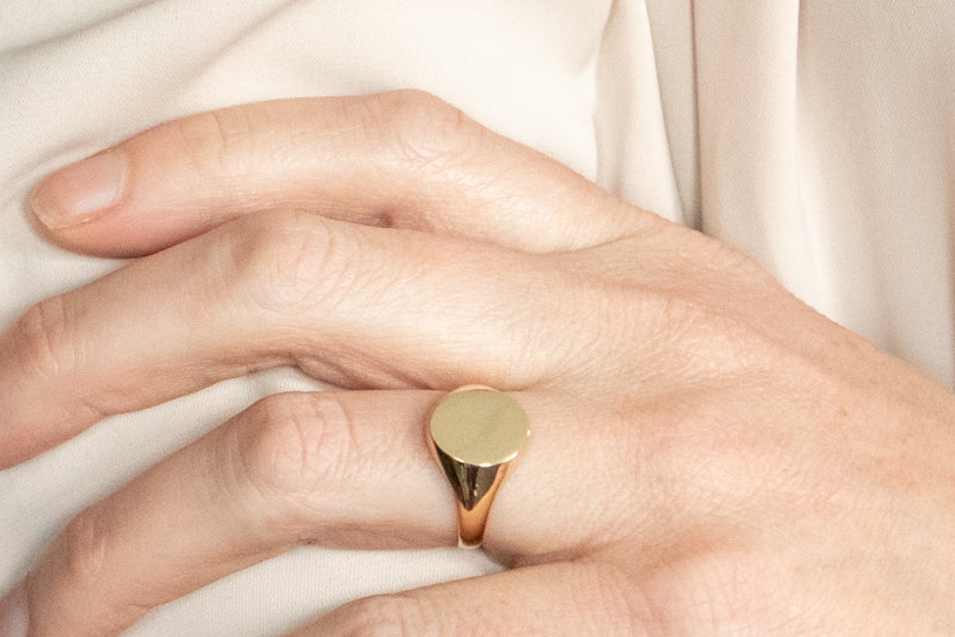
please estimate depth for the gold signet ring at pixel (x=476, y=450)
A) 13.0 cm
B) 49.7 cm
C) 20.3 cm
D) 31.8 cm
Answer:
C
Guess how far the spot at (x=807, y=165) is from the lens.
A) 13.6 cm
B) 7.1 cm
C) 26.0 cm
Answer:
C
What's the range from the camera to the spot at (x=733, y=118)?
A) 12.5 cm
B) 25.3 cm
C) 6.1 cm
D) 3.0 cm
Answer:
B
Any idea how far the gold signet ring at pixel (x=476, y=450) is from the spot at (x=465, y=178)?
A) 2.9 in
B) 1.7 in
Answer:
B
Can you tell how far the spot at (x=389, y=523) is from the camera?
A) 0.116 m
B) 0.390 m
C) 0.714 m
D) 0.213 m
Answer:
D
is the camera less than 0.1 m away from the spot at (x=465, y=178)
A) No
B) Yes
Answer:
A
